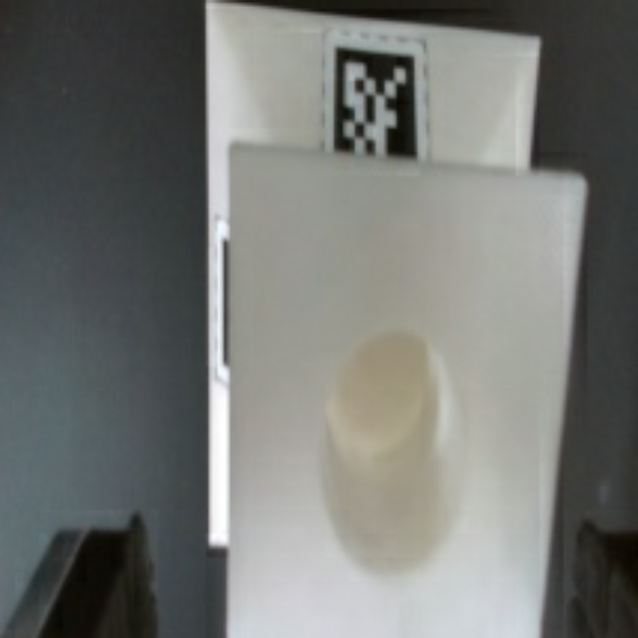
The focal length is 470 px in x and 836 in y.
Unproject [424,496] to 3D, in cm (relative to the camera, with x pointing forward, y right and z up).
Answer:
(8.7, 2.0, -1.9)

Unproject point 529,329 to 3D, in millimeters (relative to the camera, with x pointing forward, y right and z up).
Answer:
(77, 35, -1)

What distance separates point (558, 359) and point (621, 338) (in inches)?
3.37

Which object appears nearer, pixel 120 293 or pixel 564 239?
pixel 564 239

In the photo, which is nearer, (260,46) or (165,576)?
(260,46)

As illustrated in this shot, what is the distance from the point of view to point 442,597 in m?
0.084

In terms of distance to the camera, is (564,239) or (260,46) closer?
(564,239)

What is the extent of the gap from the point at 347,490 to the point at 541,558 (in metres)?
0.035

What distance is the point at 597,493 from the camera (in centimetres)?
15.2

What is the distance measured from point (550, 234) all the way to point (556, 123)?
72mm

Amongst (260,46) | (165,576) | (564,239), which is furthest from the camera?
(165,576)

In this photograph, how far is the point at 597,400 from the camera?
14.7 centimetres

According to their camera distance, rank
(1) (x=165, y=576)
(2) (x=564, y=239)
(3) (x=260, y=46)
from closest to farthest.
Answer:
(2) (x=564, y=239)
(3) (x=260, y=46)
(1) (x=165, y=576)

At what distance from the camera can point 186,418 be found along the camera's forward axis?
147 mm

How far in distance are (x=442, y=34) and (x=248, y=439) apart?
0.282 feet

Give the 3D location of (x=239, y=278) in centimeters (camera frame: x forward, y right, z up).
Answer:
(7.5, -1.2, 0.4)

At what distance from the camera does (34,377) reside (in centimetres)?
14.4

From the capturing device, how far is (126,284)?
14.1cm

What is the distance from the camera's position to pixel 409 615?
84mm

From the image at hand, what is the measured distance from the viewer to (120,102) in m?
0.133

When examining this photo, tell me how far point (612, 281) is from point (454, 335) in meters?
0.093

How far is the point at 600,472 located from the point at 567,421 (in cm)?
1.6

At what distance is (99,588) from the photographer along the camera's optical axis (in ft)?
0.234
